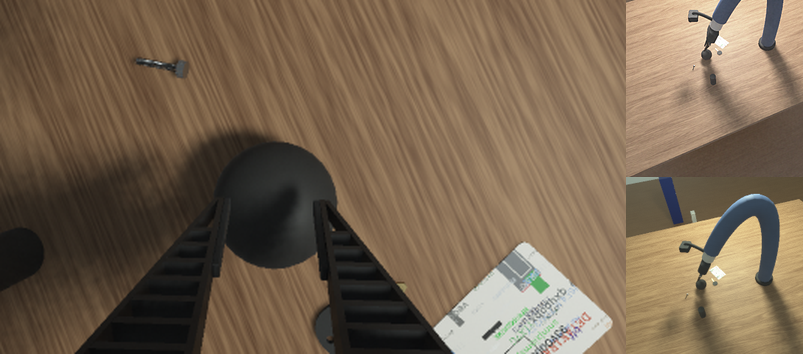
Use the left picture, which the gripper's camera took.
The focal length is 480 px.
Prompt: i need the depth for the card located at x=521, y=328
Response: The card located at x=521, y=328 sits about 9.9 in away.

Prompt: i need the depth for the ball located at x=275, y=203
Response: The ball located at x=275, y=203 sits about 7.6 in away.

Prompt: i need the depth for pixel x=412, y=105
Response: Pixel x=412, y=105 sits about 9.5 in away.

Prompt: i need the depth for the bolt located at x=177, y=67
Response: The bolt located at x=177, y=67 sits about 9.3 in away.

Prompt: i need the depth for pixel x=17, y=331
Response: Pixel x=17, y=331 sits about 10.7 in away.

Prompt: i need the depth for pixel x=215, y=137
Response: Pixel x=215, y=137 sits about 9.8 in away.

